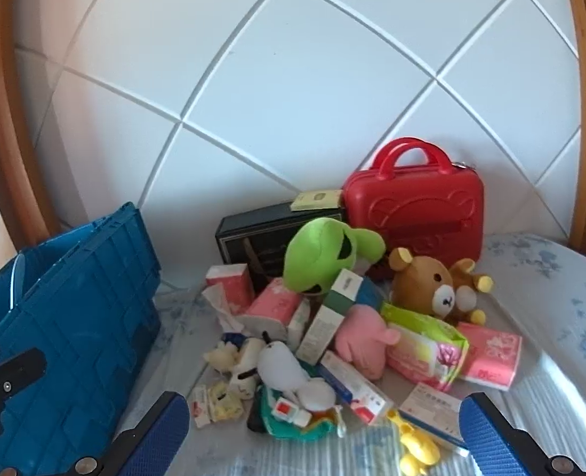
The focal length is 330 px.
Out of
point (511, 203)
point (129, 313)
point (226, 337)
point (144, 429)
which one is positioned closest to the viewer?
point (144, 429)

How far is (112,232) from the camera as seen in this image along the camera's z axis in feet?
1.785

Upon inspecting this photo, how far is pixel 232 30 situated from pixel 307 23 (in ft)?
0.540

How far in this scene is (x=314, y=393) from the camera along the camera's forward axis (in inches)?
16.10

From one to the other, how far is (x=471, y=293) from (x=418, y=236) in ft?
0.567

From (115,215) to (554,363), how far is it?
83.1 centimetres

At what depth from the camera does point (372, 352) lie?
0.439 m

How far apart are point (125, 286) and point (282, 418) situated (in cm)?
36.9

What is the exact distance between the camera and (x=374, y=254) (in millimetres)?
547

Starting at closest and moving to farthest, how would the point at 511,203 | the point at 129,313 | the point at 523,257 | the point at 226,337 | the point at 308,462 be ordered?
the point at 308,462 < the point at 129,313 < the point at 226,337 < the point at 523,257 < the point at 511,203

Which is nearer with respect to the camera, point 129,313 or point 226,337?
point 129,313

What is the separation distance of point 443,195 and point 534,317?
30.3cm

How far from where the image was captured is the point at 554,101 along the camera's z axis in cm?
63.7

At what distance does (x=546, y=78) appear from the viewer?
61.2 cm

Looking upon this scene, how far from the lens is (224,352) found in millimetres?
545

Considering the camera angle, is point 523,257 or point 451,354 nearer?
point 451,354

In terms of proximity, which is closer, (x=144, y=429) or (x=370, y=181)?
(x=144, y=429)

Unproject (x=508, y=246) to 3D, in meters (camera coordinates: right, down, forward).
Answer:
(0.568, 0.000, 0.742)

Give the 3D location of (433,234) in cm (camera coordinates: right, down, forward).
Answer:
(28.5, -1.4, 63.2)

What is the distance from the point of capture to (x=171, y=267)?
870 mm

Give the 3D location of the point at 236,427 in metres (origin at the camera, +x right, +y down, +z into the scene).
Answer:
(-0.094, 0.286, 0.441)

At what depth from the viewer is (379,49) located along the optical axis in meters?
0.641

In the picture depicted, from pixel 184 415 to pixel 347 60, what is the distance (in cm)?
74.2
